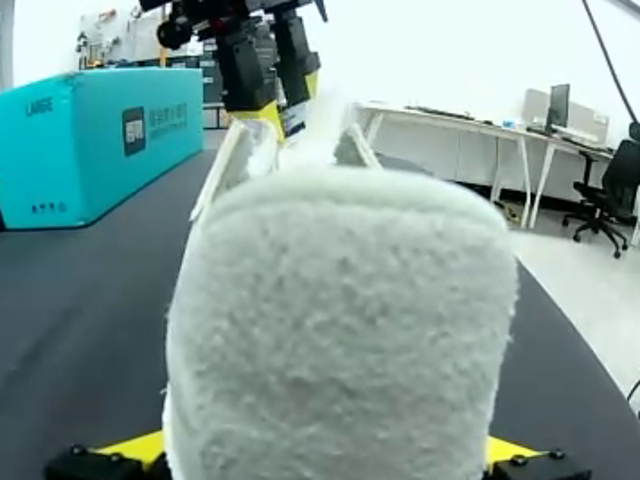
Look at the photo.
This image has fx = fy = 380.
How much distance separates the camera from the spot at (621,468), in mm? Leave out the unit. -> 108
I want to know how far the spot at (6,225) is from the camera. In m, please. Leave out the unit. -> 0.325
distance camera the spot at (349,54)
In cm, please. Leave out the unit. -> 283.5
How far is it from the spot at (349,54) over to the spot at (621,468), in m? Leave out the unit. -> 3.176
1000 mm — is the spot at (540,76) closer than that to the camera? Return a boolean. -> False
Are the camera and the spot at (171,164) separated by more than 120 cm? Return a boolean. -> False
